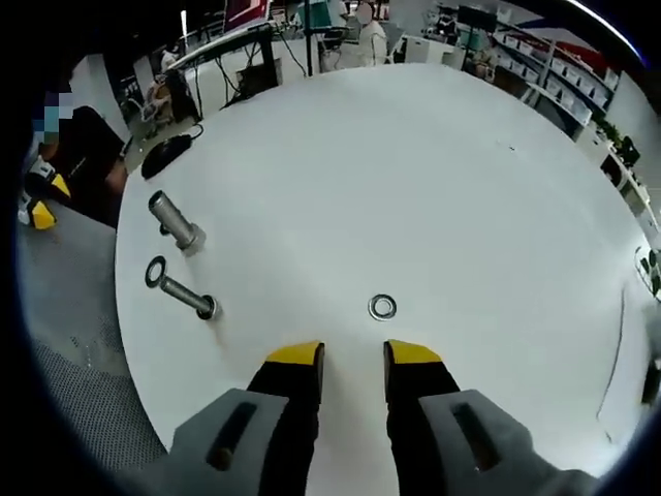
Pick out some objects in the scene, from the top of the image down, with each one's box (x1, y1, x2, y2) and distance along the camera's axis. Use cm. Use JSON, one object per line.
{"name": "silver metal bolt", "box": [149, 190, 203, 251], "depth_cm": 15.8}
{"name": "silver metal bolt", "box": [145, 255, 220, 320], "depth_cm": 13.0}

